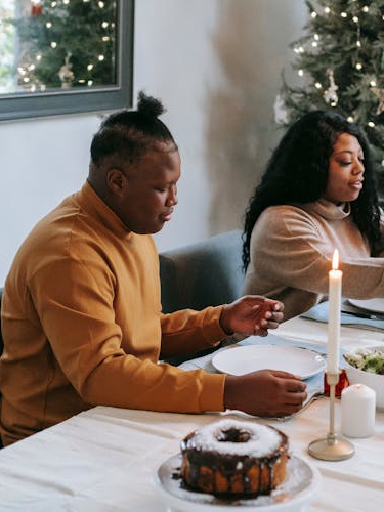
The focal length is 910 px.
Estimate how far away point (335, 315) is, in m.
1.450
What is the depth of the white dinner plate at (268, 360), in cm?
193.9
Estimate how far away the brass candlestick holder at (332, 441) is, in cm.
148.6
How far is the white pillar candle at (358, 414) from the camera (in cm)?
156.8
